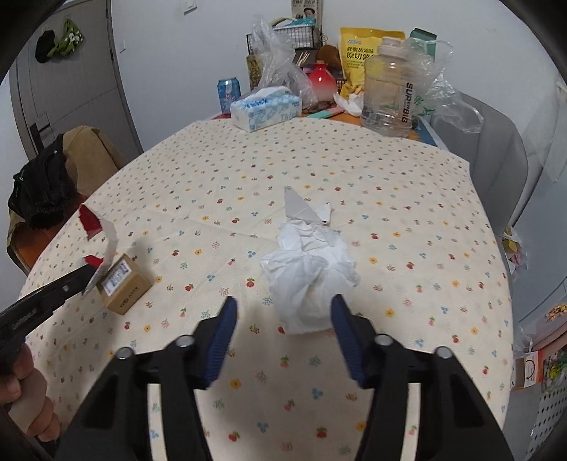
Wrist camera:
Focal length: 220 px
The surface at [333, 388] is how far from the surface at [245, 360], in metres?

Close to 0.063 m.

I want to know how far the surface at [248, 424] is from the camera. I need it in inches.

Roughly 4.1 in.

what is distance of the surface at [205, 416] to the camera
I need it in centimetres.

Roughly 10.5 cm.

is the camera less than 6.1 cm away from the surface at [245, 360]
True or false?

False

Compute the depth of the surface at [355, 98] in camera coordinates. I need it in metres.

0.516 m from the camera.

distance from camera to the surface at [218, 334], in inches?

I'd say 3.3 in.

